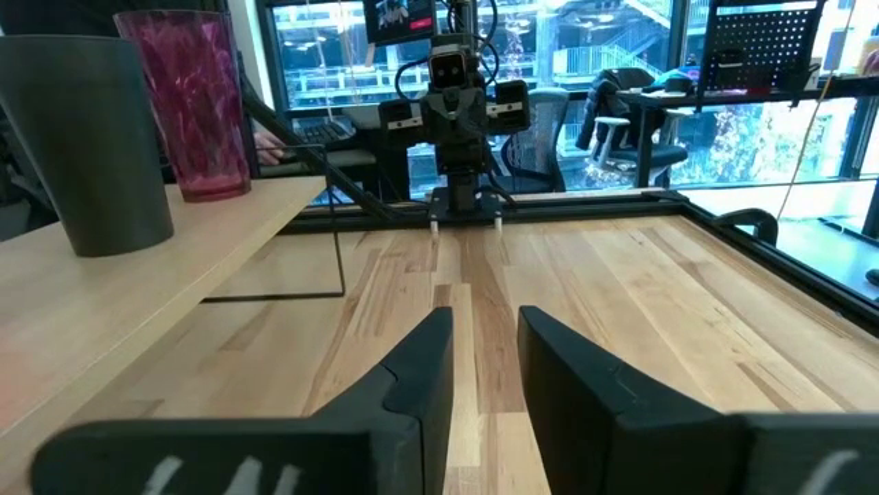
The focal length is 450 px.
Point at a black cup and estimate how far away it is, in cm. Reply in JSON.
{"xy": [74, 103], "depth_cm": 24.9}
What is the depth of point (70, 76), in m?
0.245
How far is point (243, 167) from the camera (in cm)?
44.1
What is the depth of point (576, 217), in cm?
76.7
